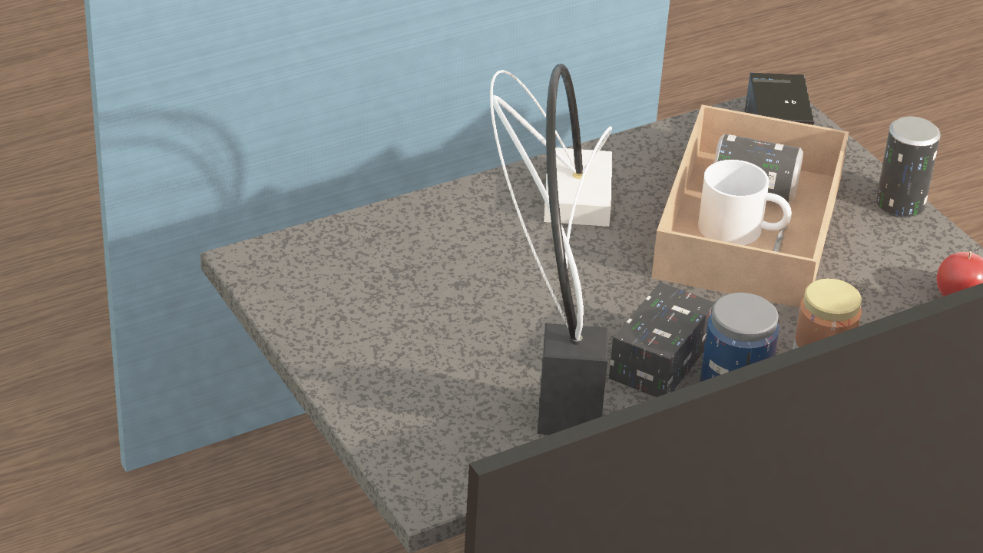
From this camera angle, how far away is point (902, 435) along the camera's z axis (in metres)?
2.467

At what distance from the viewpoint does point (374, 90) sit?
317.5 cm

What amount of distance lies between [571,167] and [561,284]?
1.507ft

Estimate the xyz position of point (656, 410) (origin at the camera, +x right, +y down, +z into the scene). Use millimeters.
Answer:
(168, 137, 2217)

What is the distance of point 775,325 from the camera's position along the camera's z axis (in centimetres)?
251.0

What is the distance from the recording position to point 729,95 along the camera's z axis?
4.280 metres

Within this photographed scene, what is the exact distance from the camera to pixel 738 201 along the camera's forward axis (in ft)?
9.074

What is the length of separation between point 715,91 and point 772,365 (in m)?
2.067

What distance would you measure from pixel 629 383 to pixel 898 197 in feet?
1.702

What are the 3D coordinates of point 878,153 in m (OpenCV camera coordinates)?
(0.737, -0.235, 4.144)

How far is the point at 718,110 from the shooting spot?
2.930 m

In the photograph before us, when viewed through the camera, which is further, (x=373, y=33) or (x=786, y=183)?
(x=373, y=33)

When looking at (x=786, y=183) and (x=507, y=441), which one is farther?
(x=786, y=183)

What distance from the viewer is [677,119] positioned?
3042mm

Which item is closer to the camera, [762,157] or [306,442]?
[762,157]

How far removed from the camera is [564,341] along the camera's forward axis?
2.457m

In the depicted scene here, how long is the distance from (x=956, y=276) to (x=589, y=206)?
474 mm
